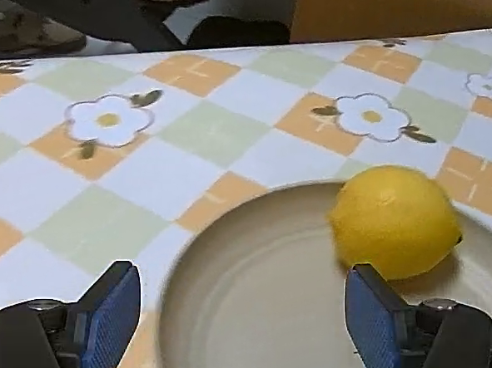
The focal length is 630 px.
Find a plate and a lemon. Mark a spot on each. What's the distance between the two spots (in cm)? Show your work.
Plate: pixel (260, 365), depth: about 26.2 cm
Lemon: pixel (390, 218), depth: about 28.0 cm
Difference in the image plane: about 8.7 cm
Depth difference = 28.0 - 26.2 = 1.8 cm
Straight-line distance = sqrt(difference in the image plane^2 + depth difference^2) = sqrt(8.7^2 + 1.8^2) = 8.9 cm
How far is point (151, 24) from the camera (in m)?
1.114
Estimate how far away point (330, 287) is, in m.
0.299
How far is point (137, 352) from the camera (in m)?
0.266
